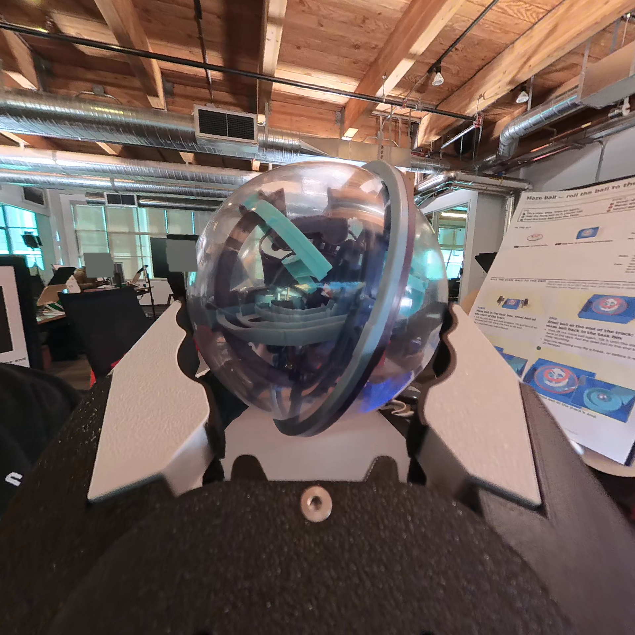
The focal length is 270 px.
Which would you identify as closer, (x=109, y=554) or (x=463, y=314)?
(x=109, y=554)

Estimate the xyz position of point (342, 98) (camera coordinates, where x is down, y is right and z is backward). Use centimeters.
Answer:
(-303.6, 34.1, -368.5)

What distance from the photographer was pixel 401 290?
9.8 centimetres

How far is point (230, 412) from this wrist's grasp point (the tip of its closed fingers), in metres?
0.293

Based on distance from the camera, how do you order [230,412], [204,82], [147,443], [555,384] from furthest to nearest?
[204,82] → [555,384] → [230,412] → [147,443]

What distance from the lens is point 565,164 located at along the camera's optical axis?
13.043 ft

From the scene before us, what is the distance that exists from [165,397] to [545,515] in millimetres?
91

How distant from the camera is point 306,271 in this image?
0.113 m

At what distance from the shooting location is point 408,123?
4203 millimetres

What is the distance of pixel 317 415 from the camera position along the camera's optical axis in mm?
112

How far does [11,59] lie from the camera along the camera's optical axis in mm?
2630

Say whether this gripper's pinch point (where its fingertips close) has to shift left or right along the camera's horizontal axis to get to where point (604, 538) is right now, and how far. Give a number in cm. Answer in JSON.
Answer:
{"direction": "right", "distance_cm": 5.2}

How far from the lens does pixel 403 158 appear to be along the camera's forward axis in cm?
389.9

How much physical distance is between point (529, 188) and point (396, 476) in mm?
5989

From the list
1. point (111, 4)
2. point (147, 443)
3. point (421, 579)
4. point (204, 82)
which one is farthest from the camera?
point (204, 82)

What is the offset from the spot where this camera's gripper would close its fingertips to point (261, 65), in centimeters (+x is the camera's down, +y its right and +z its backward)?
(-254.7, -56.6, -255.3)

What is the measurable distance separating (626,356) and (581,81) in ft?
11.659

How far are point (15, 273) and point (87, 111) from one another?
345.0 centimetres

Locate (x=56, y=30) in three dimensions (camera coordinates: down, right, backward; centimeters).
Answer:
(-281.9, -256.6, -261.5)

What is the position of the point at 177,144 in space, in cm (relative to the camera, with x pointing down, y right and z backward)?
(-206.2, -167.6, -318.0)

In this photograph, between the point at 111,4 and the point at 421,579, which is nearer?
the point at 421,579

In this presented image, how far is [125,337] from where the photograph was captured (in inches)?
47.20

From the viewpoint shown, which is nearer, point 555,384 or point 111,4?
point 555,384

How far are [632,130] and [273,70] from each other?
4366 millimetres

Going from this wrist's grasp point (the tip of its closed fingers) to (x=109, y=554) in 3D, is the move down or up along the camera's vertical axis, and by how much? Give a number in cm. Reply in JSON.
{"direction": "down", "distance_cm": 5.4}

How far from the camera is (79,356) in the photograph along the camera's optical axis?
3.316 m

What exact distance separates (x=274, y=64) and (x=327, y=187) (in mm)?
3460
